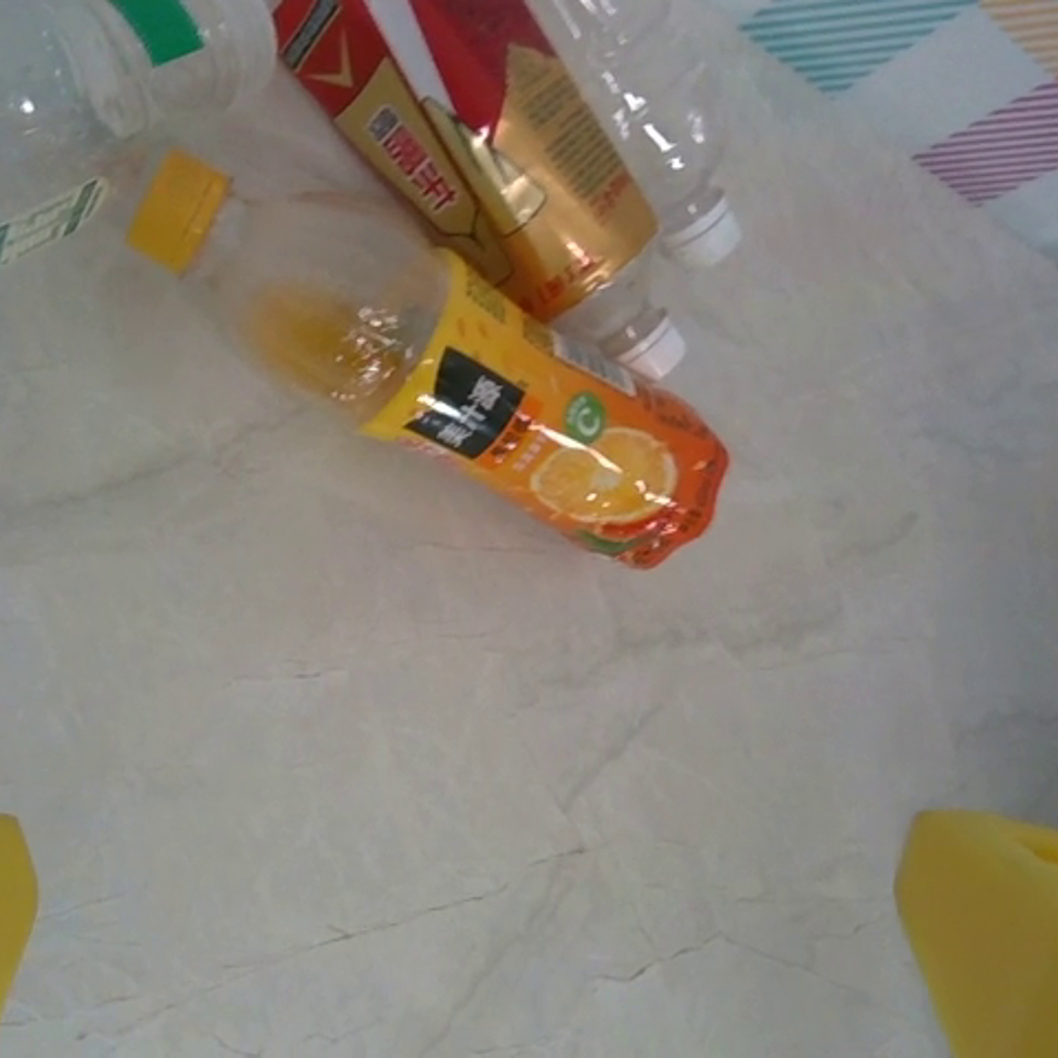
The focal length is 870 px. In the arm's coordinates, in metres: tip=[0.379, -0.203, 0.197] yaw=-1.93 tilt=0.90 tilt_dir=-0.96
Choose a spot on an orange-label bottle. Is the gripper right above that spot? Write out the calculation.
Orange-label bottle: pixel (503, 417)
Spot straight below the gripper: (85, 797)
Offset right in the image ≈ 0.097 m
Offset up in the image ≈ 0.109 m
Image right, in the arm's axes = (cos(yaw), sin(yaw)) = (cos(-1.93), sin(-1.93)) = (-0.352, -0.936)
Image up, in the arm's axes = (-sin(yaw), cos(yaw)) = (0.936, -0.352)
Move = offset right * image right + offset up * image up = 0.097 * (-0.352, -0.936) + 0.109 * (0.936, -0.352) = (0.068, -0.129) m
Target = tip + move = (0.379, -0.203) + (0.068, -0.129) = (0.447, -0.332) m
Length of the move = sqrt(0.068^2 + (-0.129)^2) = 0.146 m
Lined up (within 0.02 m)? 0.146 >= 0.02, so no
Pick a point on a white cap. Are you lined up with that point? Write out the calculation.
White cap: pixel (708, 234)
Spot straight below the gripper: (85, 797)
Offset right in the image ≈ 0.219 m
Offset up in the image ≈ 0.222 m
Image right, in the arm's axes = (cos(yaw), sin(yaw)) = (cos(-1.93), sin(-1.93)) = (-0.352, -0.936)
Image up, in the arm's axes = (-sin(yaw), cos(yaw)) = (0.936, -0.352)
Move = offset right * image right + offset up * image up = 0.219 * (-0.352, -0.936) + 0.222 * (0.936, -0.352) = (0.131, -0.283) m
Target = tip + move = (0.379, -0.203) + (0.131, -0.283) = (0.510, -0.486) m
Length of the move = sqrt(0.131^2 + (-0.283)^2) = 0.312 m
Lined up (within 0.02 m)? 0.312 >= 0.02, so no
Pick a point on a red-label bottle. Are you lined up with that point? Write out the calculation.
Red-label bottle: pixel (459, 133)
Spot straight below the gripper: (85, 797)
Offset right in the image ≈ 0.080 m
Offset up in the image ≈ 0.201 m
Image right, in the arm's axes = (cos(yaw), sin(yaw)) = (cos(-1.93), sin(-1.93)) = (-0.352, -0.936)
Image up, in the arm's axes = (-sin(yaw), cos(yaw)) = (0.936, -0.352)
Move = offset right * image right + offset up * image up = 0.080 * (-0.352, -0.936) + 0.201 * (0.936, -0.352) = (0.160, -0.146) m
Target = tip + move = (0.379, -0.203) + (0.160, -0.146) = (0.539, -0.349) m
Length of the move = sqrt(0.160^2 + (-0.146)^2) = 0.217 m
Lined up (within 0.02 m)? 0.217 >= 0.02, so no
